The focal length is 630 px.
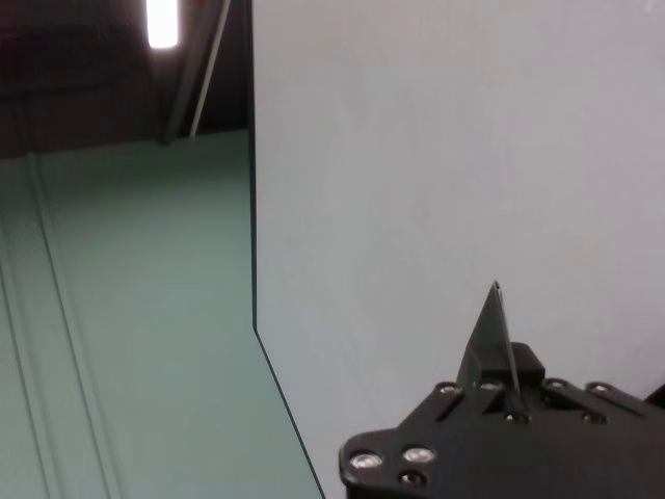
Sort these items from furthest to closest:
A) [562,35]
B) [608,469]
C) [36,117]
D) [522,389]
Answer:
1. [36,117]
2. [562,35]
3. [522,389]
4. [608,469]

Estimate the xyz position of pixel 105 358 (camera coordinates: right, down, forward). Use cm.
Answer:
(-53.2, 22.5, 142.3)

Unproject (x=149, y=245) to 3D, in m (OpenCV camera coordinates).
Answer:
(-0.509, -0.032, 1.664)

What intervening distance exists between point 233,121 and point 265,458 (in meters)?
1.284

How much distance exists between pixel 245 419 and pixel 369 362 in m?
0.961

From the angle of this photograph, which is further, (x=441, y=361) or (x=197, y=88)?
(x=197, y=88)

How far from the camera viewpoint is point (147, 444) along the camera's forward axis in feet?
4.282

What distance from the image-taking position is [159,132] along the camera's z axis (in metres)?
2.025

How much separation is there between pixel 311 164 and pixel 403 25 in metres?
0.195

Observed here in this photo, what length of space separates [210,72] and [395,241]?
182.9 centimetres

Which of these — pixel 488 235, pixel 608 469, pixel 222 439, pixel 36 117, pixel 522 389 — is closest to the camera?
pixel 608 469

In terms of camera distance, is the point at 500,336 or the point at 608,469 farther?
the point at 500,336

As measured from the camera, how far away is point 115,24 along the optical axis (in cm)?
201.2

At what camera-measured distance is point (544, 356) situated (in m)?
0.266

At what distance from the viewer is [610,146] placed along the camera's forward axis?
0.203 metres

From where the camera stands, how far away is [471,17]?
9.93 inches

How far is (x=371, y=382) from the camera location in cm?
48.9

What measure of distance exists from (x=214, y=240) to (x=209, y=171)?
0.289 meters

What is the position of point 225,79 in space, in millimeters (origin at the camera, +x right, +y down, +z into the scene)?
(-392, -602, 2132)

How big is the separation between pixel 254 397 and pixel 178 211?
0.622 meters

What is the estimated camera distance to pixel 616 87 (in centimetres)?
19.5

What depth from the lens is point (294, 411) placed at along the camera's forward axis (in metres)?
0.812

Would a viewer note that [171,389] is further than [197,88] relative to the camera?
No
